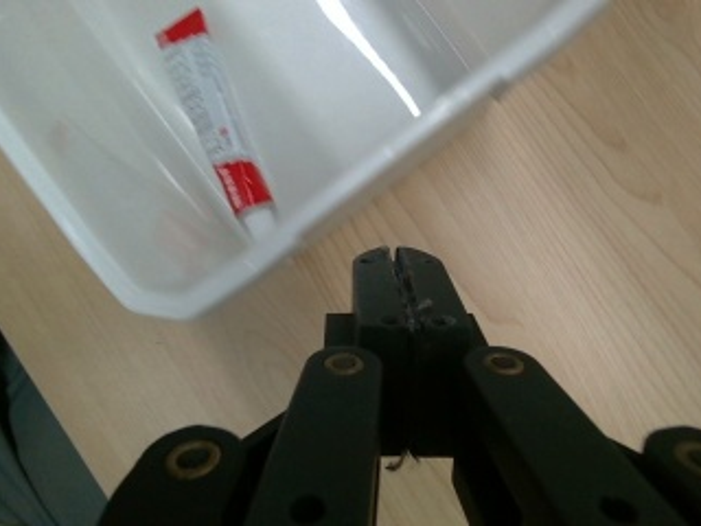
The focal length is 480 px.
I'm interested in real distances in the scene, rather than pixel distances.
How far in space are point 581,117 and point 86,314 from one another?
293 mm

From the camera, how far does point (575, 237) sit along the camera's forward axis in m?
0.25

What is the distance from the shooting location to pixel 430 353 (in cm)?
8.2

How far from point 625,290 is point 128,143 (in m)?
0.28

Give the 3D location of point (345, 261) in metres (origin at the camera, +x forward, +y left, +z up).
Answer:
(0.259, 0.003, 0.001)

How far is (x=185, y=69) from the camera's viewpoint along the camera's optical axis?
26.0 centimetres

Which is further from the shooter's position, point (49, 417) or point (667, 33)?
point (49, 417)

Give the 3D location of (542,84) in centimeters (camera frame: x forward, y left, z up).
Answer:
(24.5, -10.0, 9.3)

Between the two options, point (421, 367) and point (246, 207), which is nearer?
point (421, 367)

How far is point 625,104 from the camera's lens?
0.24 m

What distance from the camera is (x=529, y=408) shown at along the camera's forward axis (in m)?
0.06

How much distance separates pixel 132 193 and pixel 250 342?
107 mm

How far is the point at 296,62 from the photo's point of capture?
0.26 m

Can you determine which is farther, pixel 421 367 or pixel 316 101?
pixel 316 101

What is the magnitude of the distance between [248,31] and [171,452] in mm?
250

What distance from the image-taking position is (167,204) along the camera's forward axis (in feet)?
0.87

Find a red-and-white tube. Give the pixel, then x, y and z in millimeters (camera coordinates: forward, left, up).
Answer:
(215, 121), at (255, 72, 76)

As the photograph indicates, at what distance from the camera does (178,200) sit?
0.872ft
